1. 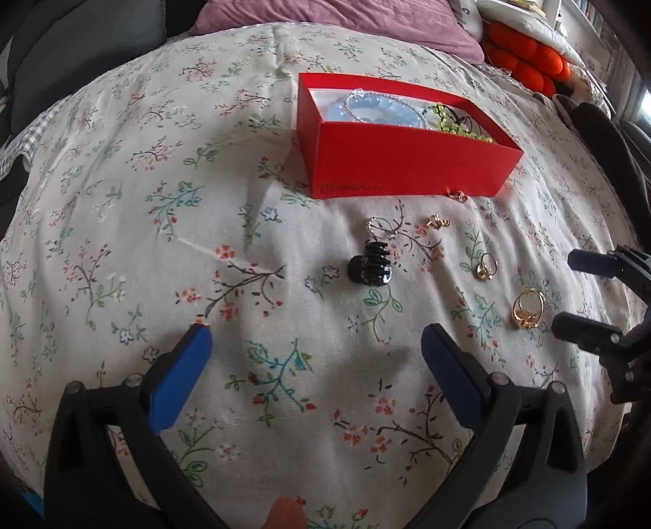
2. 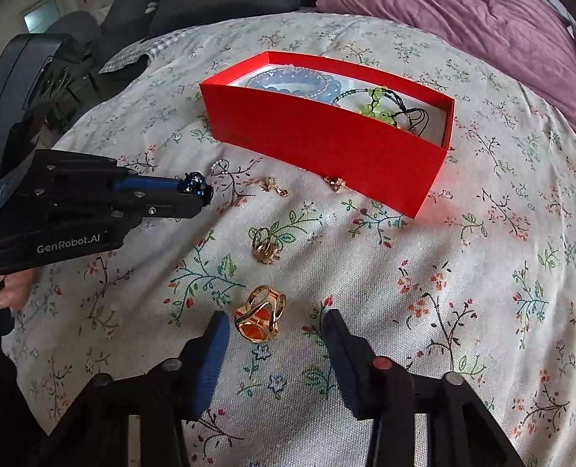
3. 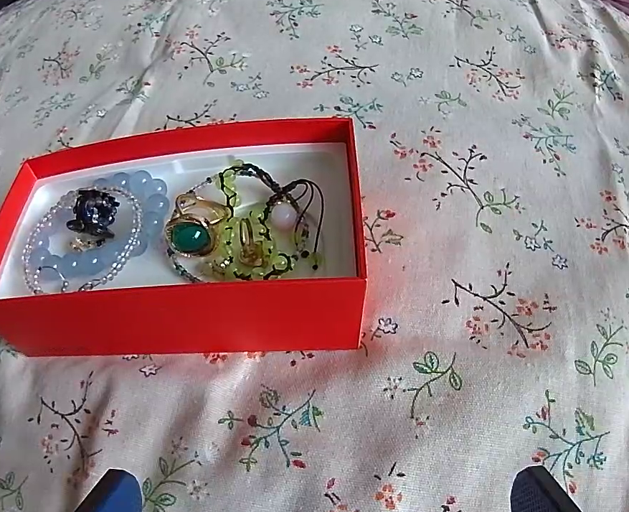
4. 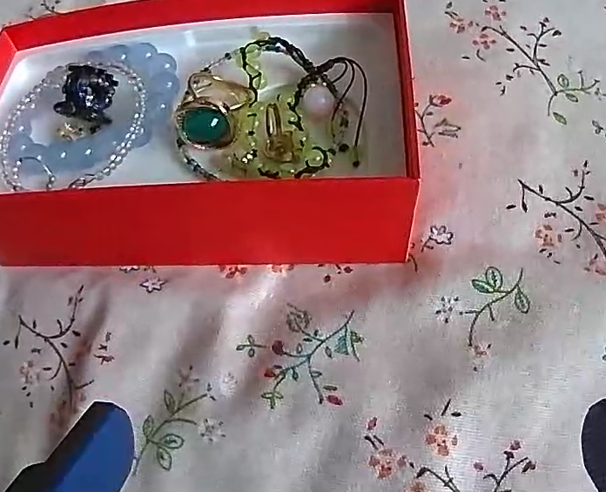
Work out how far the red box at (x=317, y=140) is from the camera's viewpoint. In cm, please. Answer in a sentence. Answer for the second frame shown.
The camera depth at the red box at (x=317, y=140) is 15.1 centimeters.
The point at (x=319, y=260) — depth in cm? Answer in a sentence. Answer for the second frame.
The picture puts the point at (x=319, y=260) at a depth of 13.8 centimeters.
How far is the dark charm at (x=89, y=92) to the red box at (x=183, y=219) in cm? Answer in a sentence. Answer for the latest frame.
Measured point to point, the dark charm at (x=89, y=92) and the red box at (x=183, y=219) are 6.7 centimeters apart.
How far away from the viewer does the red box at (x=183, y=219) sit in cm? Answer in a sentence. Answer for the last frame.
From the lens, the red box at (x=183, y=219) is about 17.3 centimeters away.
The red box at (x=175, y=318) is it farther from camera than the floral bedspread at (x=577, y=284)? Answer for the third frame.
No
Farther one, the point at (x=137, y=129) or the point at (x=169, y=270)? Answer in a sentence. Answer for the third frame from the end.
Of the point at (x=137, y=129) and the point at (x=169, y=270), the camera is farther from the point at (x=137, y=129).
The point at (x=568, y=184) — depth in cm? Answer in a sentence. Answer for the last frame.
The estimated depth of the point at (x=568, y=184) from the camera is 20.1 centimeters.
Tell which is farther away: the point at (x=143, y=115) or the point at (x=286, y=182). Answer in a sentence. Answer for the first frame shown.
Comparing the point at (x=143, y=115) with the point at (x=286, y=182), the object at greater depth is the point at (x=143, y=115).
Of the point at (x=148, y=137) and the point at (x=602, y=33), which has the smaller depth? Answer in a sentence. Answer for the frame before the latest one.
Measured from the camera, the closer of the point at (x=148, y=137) and the point at (x=602, y=33) is the point at (x=148, y=137).
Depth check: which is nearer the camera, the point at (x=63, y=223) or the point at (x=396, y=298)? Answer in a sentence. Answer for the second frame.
Between the point at (x=63, y=223) and the point at (x=396, y=298), the one closer to the camera is the point at (x=63, y=223).
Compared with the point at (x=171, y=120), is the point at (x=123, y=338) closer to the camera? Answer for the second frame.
Yes
